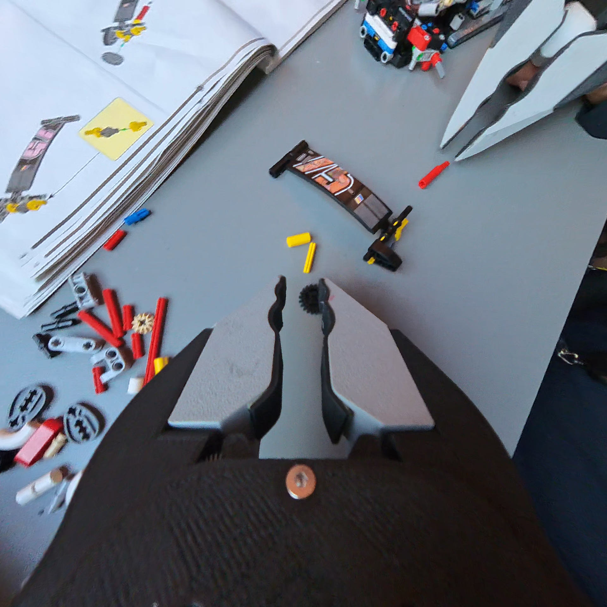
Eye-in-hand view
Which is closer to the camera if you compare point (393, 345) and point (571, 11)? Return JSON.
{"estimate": "point (393, 345)"}
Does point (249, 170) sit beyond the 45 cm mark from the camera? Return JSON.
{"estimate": false}
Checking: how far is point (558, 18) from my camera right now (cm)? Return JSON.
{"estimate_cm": 17.0}
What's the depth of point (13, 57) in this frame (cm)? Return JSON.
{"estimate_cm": 17.2}
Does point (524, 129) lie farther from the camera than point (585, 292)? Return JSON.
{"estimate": false}
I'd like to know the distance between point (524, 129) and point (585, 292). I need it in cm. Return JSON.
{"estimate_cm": 21.2}
